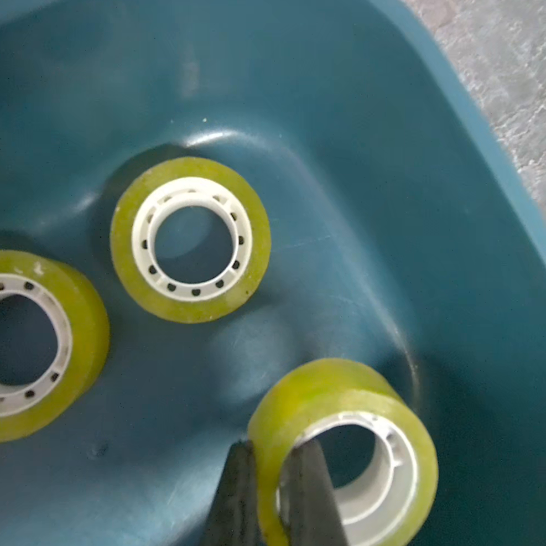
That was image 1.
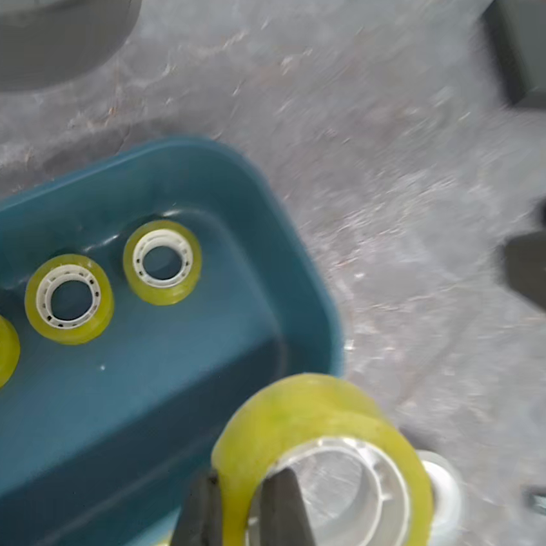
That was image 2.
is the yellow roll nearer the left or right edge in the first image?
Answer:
left
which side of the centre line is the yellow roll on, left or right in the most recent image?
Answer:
left
